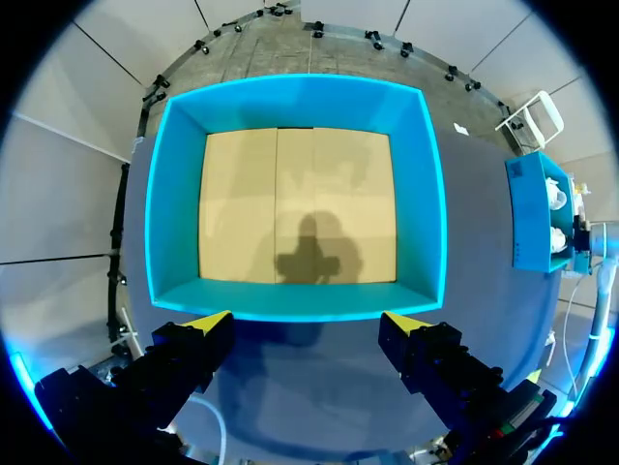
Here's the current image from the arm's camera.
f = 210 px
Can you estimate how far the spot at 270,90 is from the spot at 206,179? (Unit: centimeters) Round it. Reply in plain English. The distance from the spot at 206,179 to the spot at 270,90 is 20 centimeters.
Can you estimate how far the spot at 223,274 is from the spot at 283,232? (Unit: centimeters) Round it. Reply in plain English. The distance from the spot at 283,232 to the spot at 223,274 is 13 centimeters.
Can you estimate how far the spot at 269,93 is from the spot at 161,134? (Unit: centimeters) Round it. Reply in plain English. The distance from the spot at 161,134 to the spot at 269,93 is 17 centimeters.
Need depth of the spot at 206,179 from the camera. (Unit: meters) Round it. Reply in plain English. The estimated depth of the spot at 206,179 from the camera is 0.34 meters.
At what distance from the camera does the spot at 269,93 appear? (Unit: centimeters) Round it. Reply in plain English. Relative to the camera, the spot at 269,93 sits at a depth of 24 centimeters.
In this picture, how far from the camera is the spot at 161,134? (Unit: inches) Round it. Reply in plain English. The spot at 161,134 is at a depth of 8 inches.
